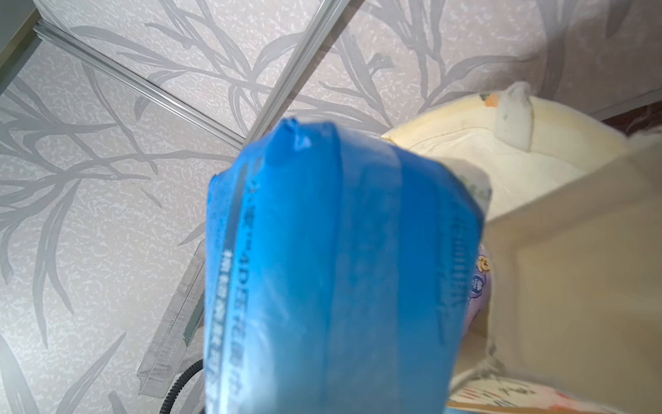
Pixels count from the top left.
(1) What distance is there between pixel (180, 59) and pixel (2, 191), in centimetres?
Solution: 49.3 centimetres
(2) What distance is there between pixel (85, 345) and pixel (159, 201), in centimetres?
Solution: 36.7 centimetres
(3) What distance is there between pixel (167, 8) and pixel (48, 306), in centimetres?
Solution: 66.9 centimetres
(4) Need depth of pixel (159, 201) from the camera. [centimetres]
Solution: 75.6 centimetres
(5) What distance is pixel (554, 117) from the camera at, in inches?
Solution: 6.9 inches
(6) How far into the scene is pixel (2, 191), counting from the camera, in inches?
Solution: 23.6 inches
